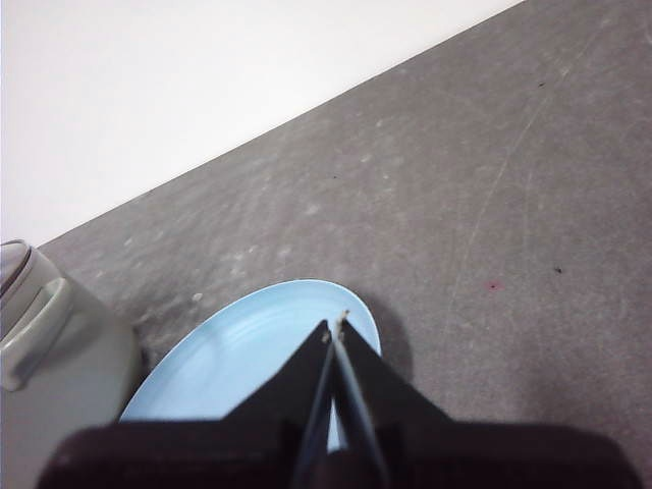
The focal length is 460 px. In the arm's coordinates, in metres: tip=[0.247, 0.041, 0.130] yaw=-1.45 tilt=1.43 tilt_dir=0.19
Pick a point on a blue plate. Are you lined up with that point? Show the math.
Blue plate: pixel (234, 357)
Spot straight below the gripper: below the image
Offset right in the image ≈ -0.140 m
Offset up in the image ≈ 0.156 m
Image right, in the arm's axes = (cos(yaw), sin(yaw)) = (cos(-1.45), sin(-1.45)) = (0.121, -0.993)
Image up, in the arm's axes = (-sin(yaw), cos(yaw)) = (0.993, 0.121)
Move = offset right * image right + offset up * image up = -0.140 * (0.121, -0.993) + 0.156 * (0.993, 0.121) = (0.138, 0.158) m
Target = tip + move = (0.247, 0.041) + (0.138, 0.158) = (0.385, 0.199) m
Length of the move = sqrt(0.138^2 + 0.158^2) = 0.210 m
Lined up (within 0.02 m)? 0.210 >= 0.02, so no
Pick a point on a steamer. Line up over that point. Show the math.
Steamer: pixel (51, 357)
Spot straight below the gripper: below the image
Offset right in the image ≈ -0.204 m
Offset up in the image ≈ 0.104 m
Image right, in the arm's axes = (cos(yaw), sin(yaw)) = (cos(-1.45), sin(-1.45)) = (0.121, -0.993)
Image up, in the arm's axes = (-sin(yaw), cos(yaw)) = (0.993, 0.121)
Move = offset right * image right + offset up * image up = -0.204 * (0.121, -0.993) + 0.104 * (0.993, 0.121) = (0.079, 0.215) m
Target = tip + move = (0.247, 0.041) + (0.079, 0.215) = (0.326, 0.256) m
Length of the move = sqrt(0.079^2 + 0.215^2) = 0.229 m
Already lined up (within 0.02 m)? 0.229 >= 0.02, so no
